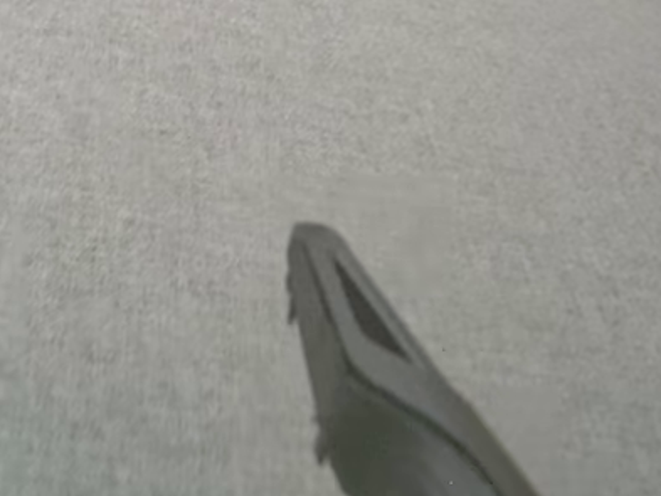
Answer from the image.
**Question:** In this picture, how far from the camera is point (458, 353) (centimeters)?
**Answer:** 18.8

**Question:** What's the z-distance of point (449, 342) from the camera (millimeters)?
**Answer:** 189

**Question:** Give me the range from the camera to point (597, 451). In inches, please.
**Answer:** 7.4

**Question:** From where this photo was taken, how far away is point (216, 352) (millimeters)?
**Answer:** 163

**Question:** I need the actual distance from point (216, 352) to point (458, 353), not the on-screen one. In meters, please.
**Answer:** 0.054

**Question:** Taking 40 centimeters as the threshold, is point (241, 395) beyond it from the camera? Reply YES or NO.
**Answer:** NO

